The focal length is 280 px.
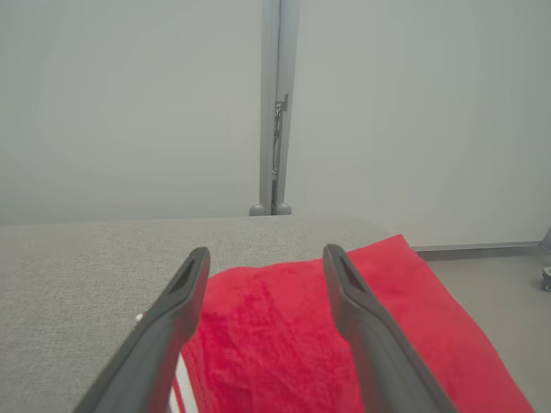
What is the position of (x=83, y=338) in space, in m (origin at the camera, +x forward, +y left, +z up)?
(0.224, 0.163, -0.112)

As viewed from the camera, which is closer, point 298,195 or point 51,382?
point 51,382

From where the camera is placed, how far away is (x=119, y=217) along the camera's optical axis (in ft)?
2.277

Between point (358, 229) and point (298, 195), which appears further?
point (298, 195)

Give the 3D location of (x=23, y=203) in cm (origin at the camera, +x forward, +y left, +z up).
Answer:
(64.8, 60.8, 0.9)

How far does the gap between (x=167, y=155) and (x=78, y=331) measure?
1.603 ft

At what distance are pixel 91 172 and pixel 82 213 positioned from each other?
0.113 metres

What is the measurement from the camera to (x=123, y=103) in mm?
593

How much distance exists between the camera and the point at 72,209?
673 millimetres

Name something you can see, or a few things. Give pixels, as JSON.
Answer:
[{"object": "garment", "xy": [268, 344]}]

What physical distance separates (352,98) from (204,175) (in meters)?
0.382

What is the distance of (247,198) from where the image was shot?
0.733m

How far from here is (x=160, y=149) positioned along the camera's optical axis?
64.9cm

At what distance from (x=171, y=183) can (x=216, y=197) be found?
0.114 meters

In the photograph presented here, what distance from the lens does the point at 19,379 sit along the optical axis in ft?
0.623

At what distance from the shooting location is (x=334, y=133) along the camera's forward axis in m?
0.693

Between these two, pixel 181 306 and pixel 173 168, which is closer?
pixel 181 306

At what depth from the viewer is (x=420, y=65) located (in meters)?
0.648
